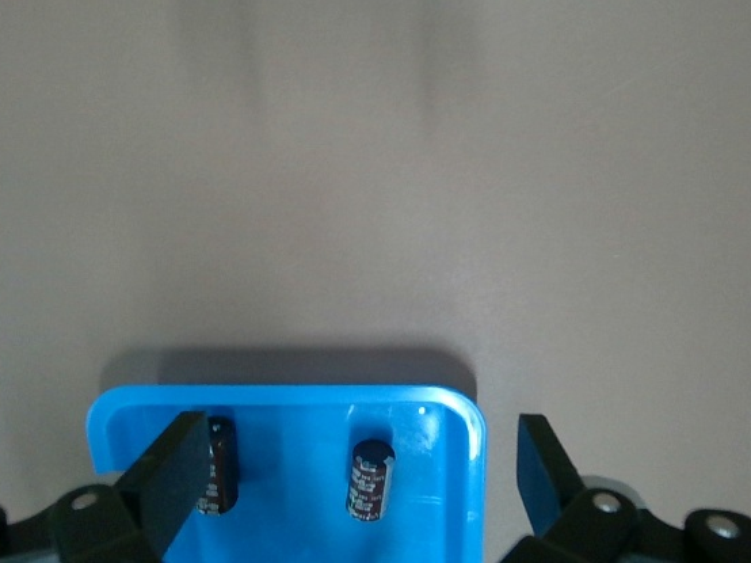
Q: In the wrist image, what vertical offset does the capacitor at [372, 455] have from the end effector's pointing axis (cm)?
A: 9.9cm down.
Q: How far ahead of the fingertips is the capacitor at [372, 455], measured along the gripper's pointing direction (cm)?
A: Approximately 18.6cm.
